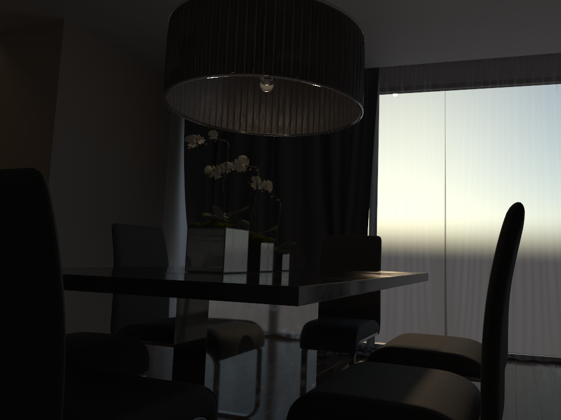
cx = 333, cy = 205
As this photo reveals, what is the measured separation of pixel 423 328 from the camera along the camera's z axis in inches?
170

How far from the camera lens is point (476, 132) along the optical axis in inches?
174

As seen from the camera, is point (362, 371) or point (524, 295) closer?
point (362, 371)

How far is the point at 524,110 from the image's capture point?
429cm

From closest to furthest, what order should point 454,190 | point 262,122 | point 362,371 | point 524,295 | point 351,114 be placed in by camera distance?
1. point 362,371
2. point 351,114
3. point 262,122
4. point 524,295
5. point 454,190

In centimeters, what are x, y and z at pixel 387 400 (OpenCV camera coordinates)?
(13, 46, 114)

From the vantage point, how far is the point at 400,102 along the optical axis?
4.58m

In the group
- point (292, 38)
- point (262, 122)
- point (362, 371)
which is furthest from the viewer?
point (262, 122)

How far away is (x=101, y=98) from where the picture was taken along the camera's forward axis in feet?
12.7

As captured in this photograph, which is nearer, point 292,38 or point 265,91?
point 292,38

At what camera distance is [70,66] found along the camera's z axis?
3.57m

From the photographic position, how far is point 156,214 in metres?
4.56

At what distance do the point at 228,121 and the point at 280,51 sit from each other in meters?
0.66

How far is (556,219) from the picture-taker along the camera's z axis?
4.16 m

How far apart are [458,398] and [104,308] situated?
345 cm

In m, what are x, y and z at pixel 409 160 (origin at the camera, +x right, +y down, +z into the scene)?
(0.71, -0.42, 4.53)

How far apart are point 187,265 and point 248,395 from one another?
1.67 feet

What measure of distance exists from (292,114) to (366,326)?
1183mm

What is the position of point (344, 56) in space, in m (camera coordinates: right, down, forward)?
(0.04, -0.54, 1.75)

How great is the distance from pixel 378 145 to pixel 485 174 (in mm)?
1026

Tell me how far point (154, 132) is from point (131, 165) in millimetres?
465

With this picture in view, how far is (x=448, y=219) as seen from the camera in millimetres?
4363

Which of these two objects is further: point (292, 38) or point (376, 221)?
point (376, 221)
